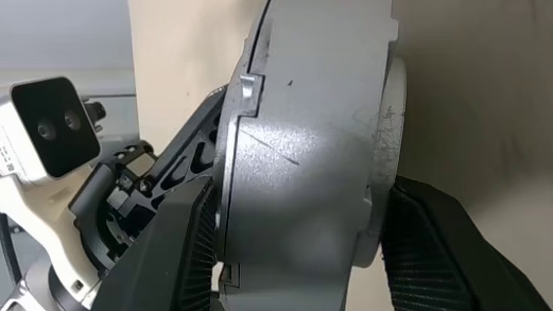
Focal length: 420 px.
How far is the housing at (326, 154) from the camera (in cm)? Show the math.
Physical size ≈ 3.7 cm
Edges: (217, 136), (395, 166)
Apparent size = √((395 − 217)² + (166 − 136)²) = 181 px
Depth = focal length × physical size ÷ apparent size = 420 × 3.7 ÷ 181 = 8.6 cm
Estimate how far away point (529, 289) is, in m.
0.064
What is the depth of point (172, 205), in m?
0.084
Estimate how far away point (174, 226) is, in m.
0.076
